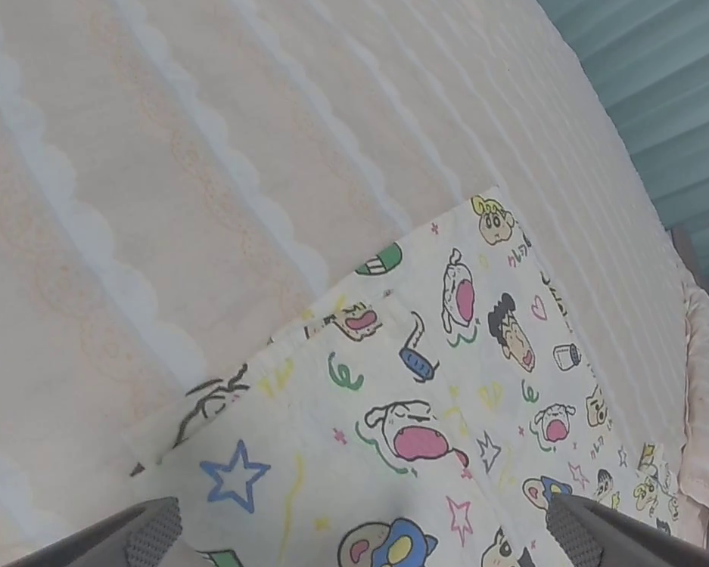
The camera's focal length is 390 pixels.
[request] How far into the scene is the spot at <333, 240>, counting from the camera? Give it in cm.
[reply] The camera is 20.4 centimetres from the spot at <333, 240>.
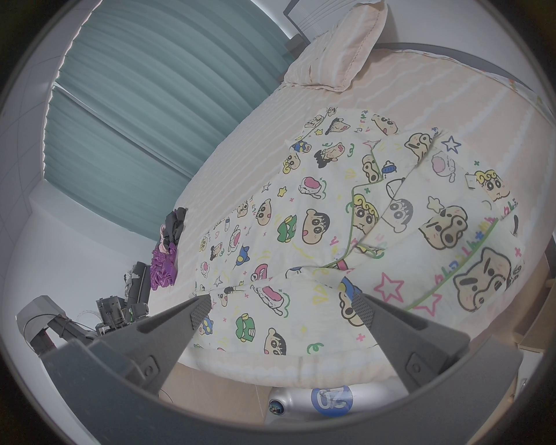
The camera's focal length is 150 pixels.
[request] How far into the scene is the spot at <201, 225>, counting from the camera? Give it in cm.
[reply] The camera is 54.0 centimetres from the spot at <201, 225>.
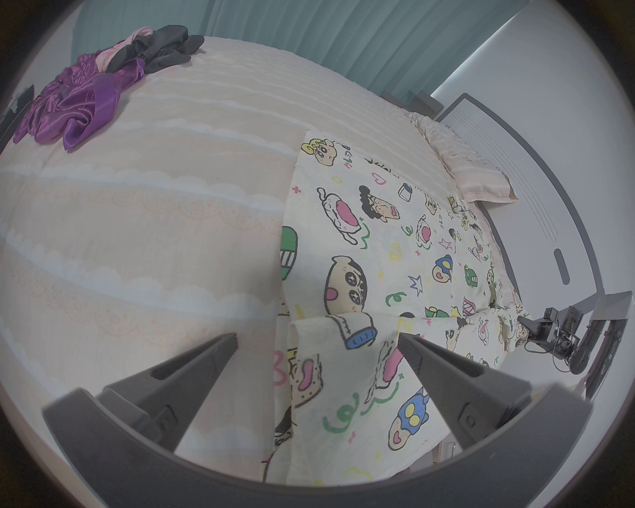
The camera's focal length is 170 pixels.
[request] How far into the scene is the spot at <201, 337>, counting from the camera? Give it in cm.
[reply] The camera is 7.4 centimetres from the spot at <201, 337>.
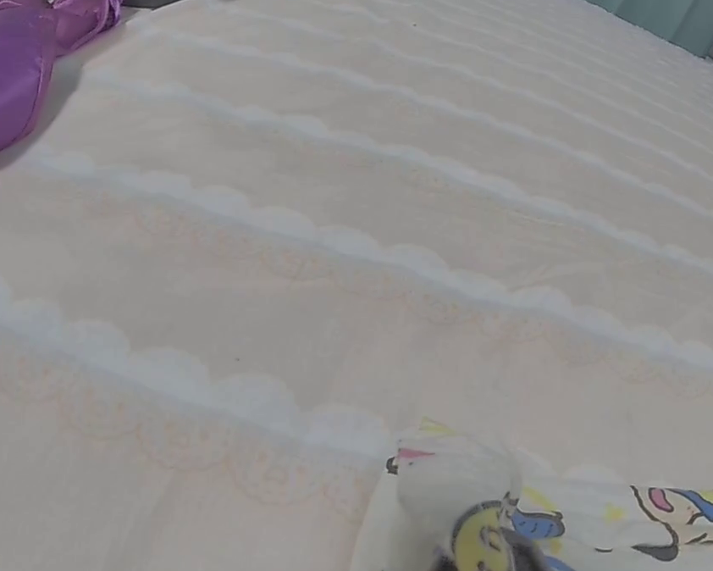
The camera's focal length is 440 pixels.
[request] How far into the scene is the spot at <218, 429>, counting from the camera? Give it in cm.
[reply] The camera is 12.8 centimetres from the spot at <218, 429>.
